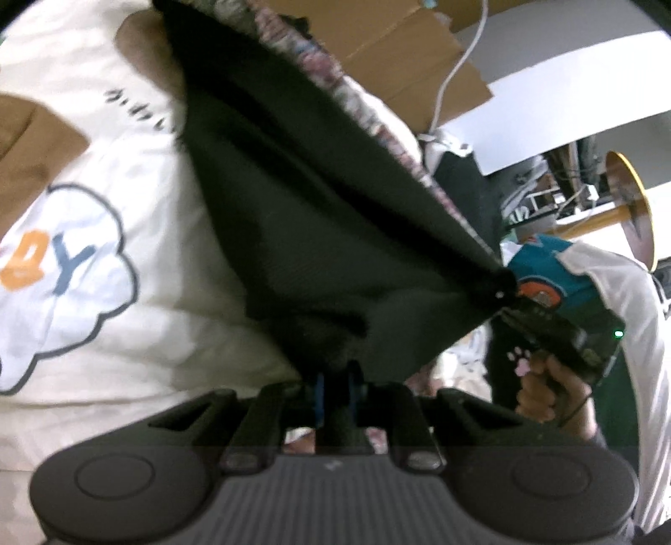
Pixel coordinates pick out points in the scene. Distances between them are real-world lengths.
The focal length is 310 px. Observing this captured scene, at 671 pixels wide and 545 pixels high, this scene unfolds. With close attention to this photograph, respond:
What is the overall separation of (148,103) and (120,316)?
18.2 centimetres

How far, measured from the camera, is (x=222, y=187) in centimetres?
20.6

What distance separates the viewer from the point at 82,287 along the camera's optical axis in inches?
5.56

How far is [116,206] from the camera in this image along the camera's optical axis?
0.17 metres

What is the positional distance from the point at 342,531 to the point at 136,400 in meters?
0.16

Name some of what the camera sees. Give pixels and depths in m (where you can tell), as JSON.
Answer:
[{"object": "bed sheet", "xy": [105, 293], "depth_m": 0.151}, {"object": "black shorts", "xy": [335, 234]}]

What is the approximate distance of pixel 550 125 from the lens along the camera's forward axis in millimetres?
504

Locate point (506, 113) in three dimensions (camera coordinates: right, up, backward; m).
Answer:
(0.370, 0.374, -0.517)

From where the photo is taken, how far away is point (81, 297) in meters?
0.14

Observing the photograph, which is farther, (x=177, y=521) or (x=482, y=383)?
(x=482, y=383)

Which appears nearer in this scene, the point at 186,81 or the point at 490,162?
the point at 186,81

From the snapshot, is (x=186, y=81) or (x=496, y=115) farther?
(x=496, y=115)

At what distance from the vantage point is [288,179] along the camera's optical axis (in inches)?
8.69

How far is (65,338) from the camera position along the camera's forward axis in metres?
0.13

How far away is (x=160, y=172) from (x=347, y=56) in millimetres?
456

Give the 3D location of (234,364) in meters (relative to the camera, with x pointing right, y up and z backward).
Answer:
(-0.064, -0.048, -0.200)

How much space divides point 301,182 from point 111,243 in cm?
13.8

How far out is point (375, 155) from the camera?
223 millimetres
